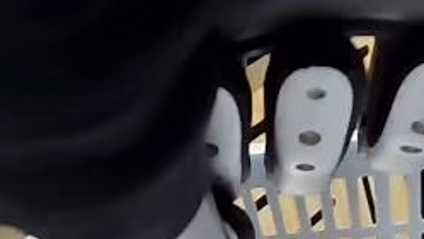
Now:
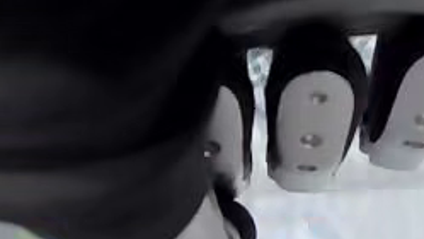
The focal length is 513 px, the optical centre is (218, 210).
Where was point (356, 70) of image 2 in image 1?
on the gripper
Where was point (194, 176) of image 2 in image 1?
on the gripper
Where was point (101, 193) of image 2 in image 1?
on the gripper
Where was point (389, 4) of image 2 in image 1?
on the gripper
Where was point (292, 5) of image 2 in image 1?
on the gripper
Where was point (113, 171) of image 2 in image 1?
on the gripper
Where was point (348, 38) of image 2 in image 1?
on the gripper
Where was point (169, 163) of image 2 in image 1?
on the gripper
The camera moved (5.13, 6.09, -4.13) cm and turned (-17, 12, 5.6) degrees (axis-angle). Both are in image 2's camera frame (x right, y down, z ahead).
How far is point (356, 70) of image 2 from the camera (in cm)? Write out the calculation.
Same point in image 1: it moves with the camera, so can't triangulate
Estimated depth ~ 8.5 cm
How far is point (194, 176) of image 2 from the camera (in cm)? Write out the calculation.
Same point in image 1: it moves with the camera, so can't triangulate
Estimated depth ~ 7.4 cm
